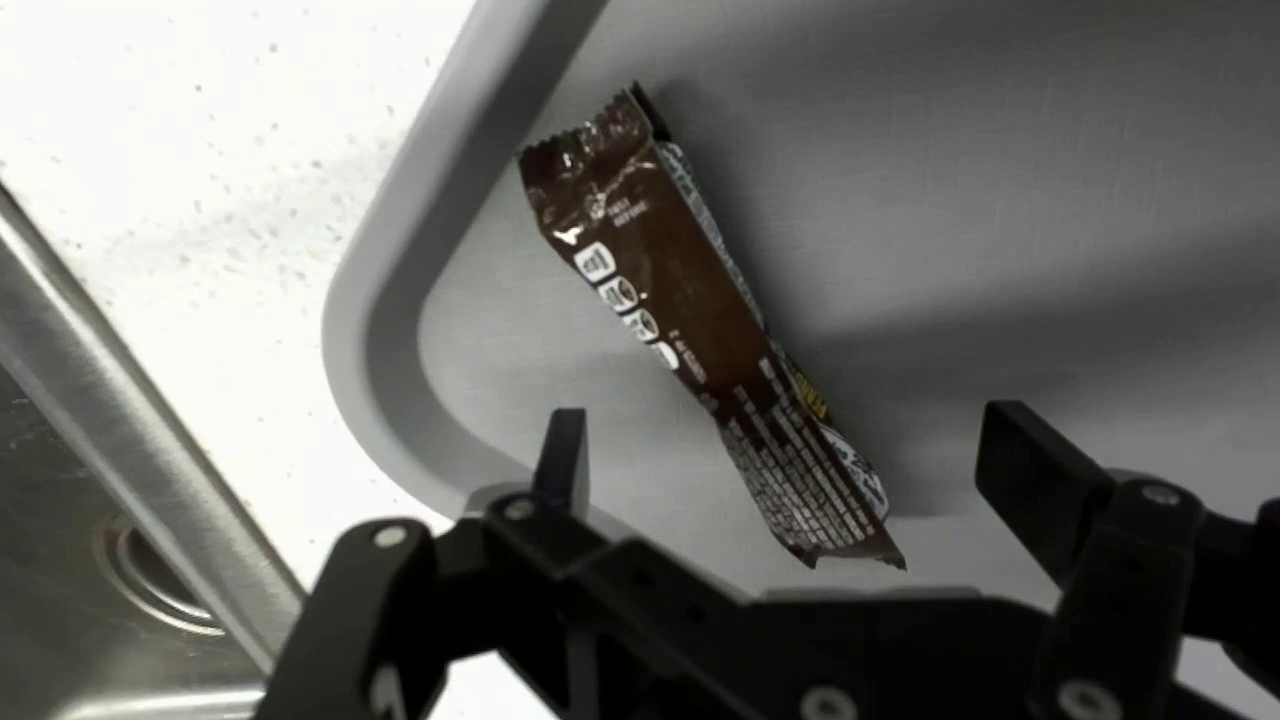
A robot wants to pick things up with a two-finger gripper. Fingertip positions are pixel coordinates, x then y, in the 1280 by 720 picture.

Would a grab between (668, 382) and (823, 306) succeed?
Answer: Yes

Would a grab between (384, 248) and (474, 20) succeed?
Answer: No

